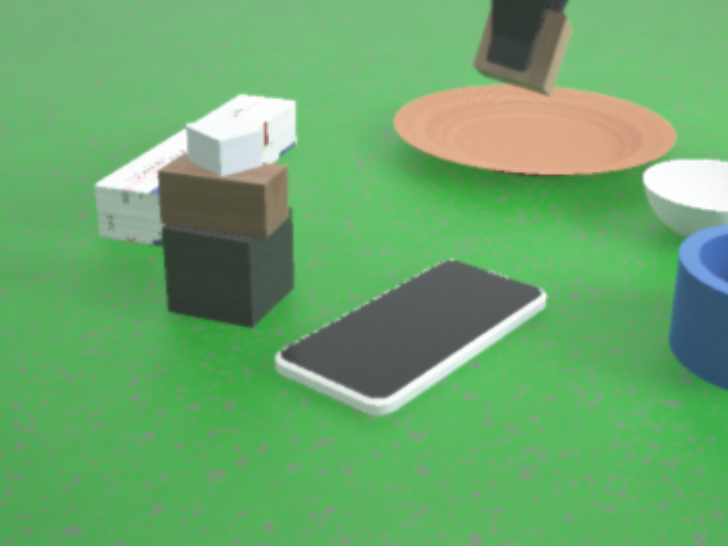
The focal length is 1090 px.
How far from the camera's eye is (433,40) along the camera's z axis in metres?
1.093

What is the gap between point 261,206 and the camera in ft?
1.729

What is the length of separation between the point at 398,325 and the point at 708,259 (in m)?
0.160

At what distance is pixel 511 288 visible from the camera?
573 mm

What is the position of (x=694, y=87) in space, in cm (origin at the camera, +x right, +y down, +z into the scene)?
(29.6, -16.6, 94.9)

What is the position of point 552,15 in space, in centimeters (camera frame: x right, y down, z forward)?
(6.4, -8.8, 36.4)

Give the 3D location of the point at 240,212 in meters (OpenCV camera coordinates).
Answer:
(-0.059, -0.029, 0.532)

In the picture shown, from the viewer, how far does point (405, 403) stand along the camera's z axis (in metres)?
0.487

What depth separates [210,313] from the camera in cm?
55.8

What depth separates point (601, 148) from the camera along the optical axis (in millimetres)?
786

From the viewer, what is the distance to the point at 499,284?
578mm

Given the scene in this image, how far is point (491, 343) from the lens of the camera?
53.3cm

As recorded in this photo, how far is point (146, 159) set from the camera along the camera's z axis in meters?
0.676
